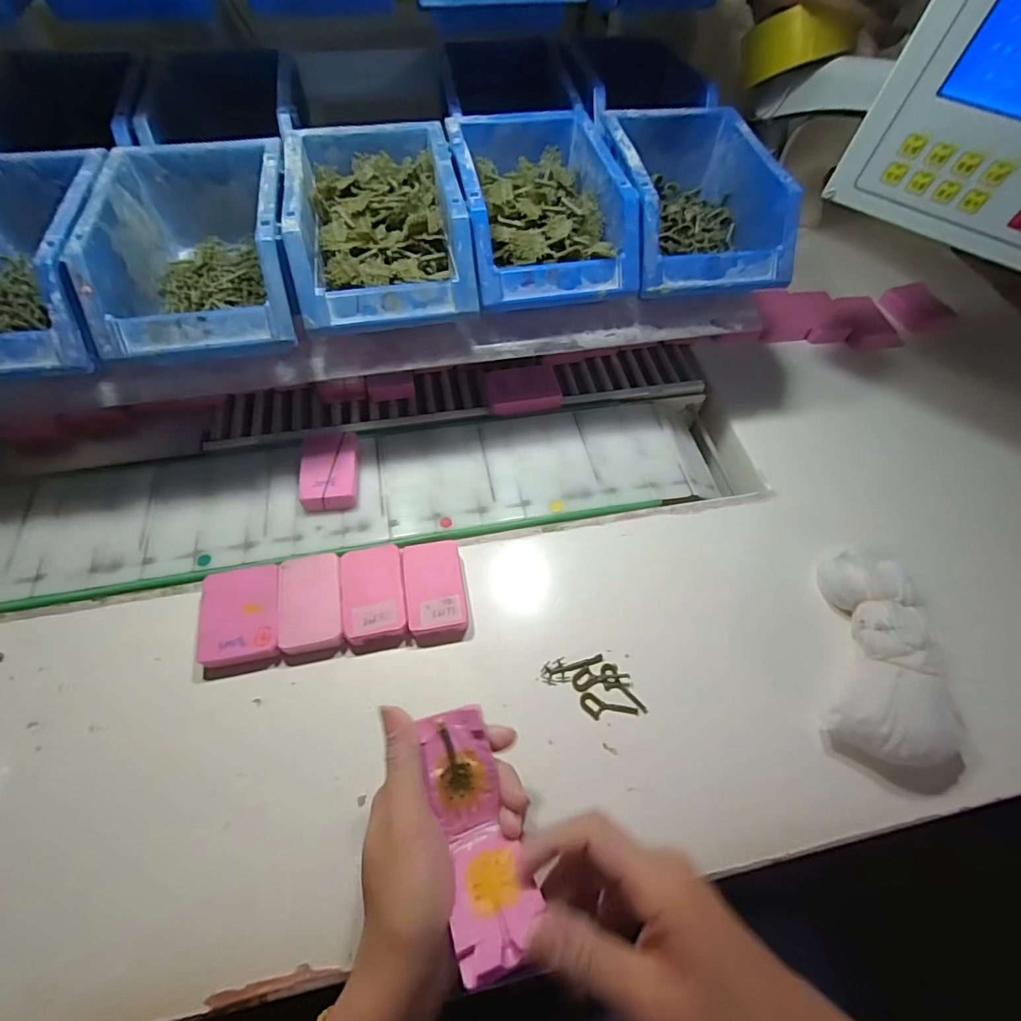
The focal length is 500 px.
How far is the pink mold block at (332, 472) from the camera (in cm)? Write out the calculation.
Endpoints: (328, 433), (328, 512)
Actual span ≈ 6.8 cm
Apparent span = 512 − 433 = 79 px
Depth = focal length × actual span ÷ apparent span = 500 × 6.8 ÷ 79 = 43.0 cm
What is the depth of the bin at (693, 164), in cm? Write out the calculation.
Endpoints: (604, 112), (788, 284)
Actual span ≈ 21.4 cm
Apparent span = √((788 − 604)² + (284 − 112)²) = 252 px
Depth = focal length × actual span ÷ apparent span = 500 × 21.4 ÷ 252 = 42.5 cm
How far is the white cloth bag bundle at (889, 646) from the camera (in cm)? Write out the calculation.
Endpoints: (884, 559), (896, 766)
Actual span ≈ 15.1 cm
Apparent span = √((896 − 884)² + (766 − 559)²) = 207 px
Depth = focal length × actual span ÷ apparent span = 500 × 15.1 ÷ 207 = 36.5 cm
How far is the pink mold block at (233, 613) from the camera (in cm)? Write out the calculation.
Endpoints: (237, 569), (237, 666)
Actual span ≈ 7.2 cm
Apparent span = 666 − 569 = 97 px
Depth = focal length × actual span ÷ apparent span = 500 × 7.2 ÷ 97 = 37.1 cm
